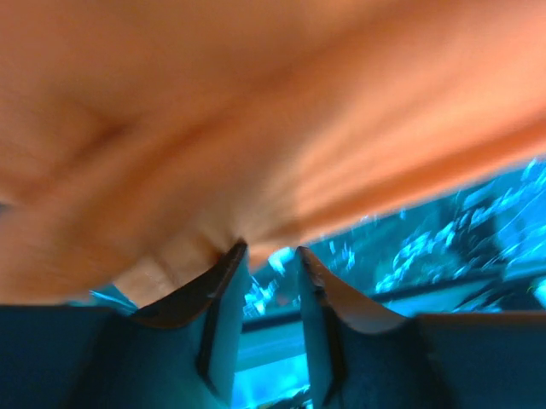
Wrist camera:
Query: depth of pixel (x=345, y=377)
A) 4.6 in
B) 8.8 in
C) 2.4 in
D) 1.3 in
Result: C)
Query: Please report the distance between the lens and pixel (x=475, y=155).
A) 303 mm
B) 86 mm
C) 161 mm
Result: C)
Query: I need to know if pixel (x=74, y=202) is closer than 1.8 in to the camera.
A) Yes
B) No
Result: B)
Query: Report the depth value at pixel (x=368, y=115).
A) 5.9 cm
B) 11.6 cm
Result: B)
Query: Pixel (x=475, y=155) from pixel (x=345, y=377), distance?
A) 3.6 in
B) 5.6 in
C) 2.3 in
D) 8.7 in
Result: B)
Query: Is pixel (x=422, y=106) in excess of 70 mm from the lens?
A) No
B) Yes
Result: B)
